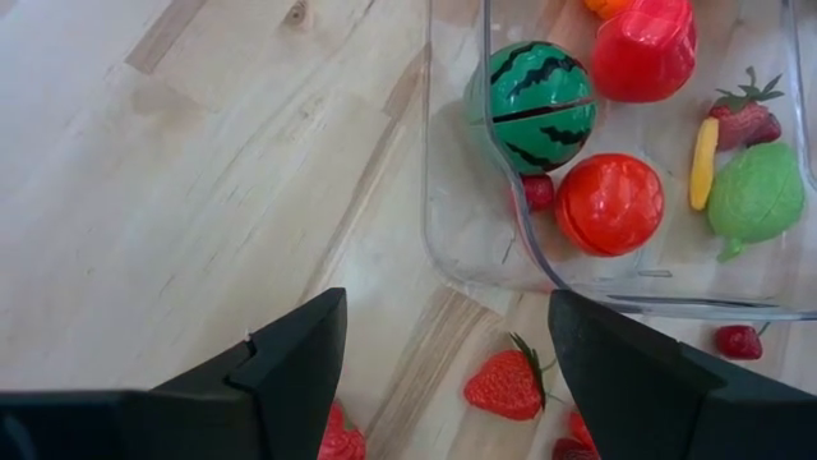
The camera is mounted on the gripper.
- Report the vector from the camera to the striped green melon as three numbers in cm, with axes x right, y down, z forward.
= [5.8, -5.7, 18.1]
